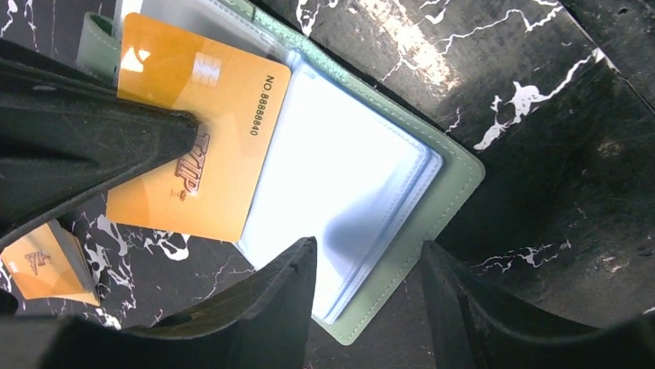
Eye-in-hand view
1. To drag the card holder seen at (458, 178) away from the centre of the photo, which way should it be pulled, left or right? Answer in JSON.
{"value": "right"}
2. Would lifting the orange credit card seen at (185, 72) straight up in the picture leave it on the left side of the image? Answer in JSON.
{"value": "yes"}
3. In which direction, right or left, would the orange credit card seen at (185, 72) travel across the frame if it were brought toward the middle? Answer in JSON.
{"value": "right"}
